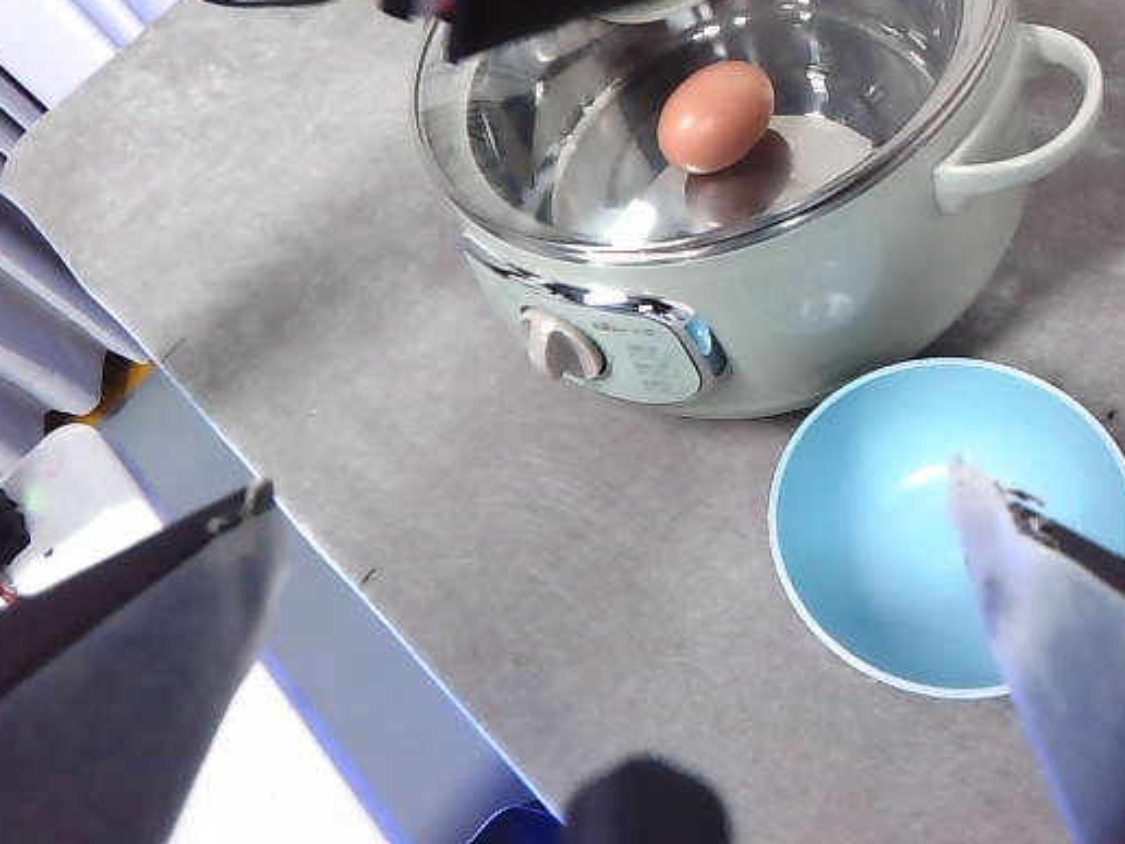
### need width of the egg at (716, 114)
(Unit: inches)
About 2.3 in

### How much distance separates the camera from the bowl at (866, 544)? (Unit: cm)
About 38.0 cm

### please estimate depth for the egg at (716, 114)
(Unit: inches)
About 16.9 in

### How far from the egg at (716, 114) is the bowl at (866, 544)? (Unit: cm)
About 19.1 cm

